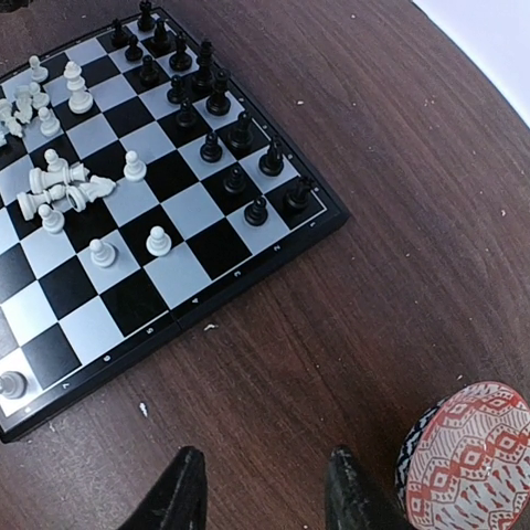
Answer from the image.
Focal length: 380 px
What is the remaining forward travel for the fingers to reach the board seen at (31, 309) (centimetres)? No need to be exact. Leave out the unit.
11
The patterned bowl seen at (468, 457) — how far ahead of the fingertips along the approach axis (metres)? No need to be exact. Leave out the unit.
0.09
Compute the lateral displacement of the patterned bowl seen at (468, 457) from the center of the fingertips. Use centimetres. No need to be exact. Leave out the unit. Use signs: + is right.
+15
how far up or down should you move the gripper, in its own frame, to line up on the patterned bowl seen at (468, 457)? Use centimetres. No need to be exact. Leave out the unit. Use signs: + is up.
-14
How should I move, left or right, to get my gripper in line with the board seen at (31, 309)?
left
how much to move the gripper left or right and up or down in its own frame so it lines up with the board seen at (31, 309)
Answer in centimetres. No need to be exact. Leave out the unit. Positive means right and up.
-15, -2
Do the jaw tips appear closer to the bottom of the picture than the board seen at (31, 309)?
yes
